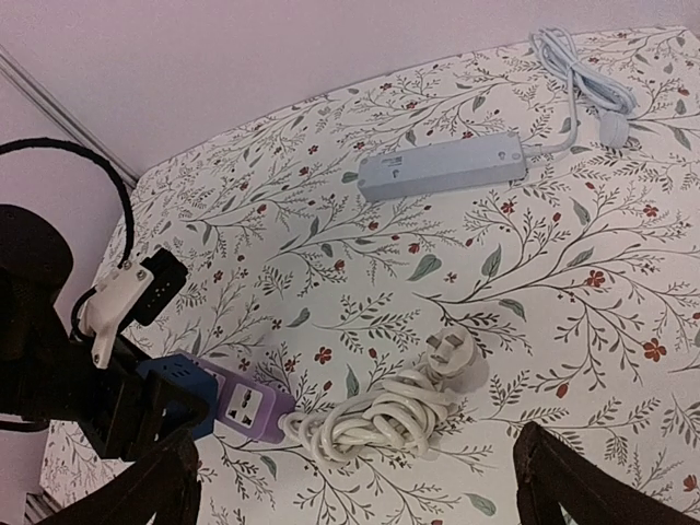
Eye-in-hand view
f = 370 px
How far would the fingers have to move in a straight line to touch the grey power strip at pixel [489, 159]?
I'd put it at 0.303 metres.
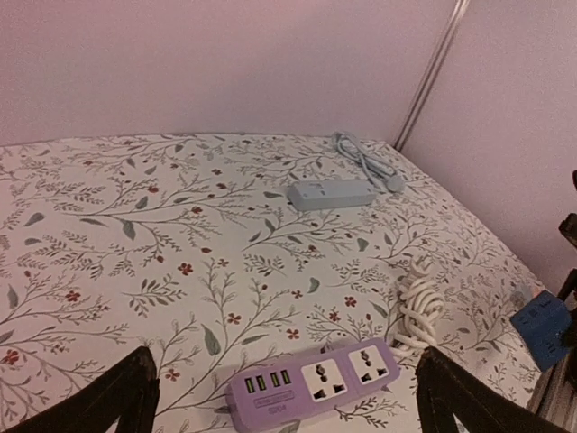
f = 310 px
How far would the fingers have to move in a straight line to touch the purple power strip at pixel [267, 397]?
I'd put it at 0.150 metres.
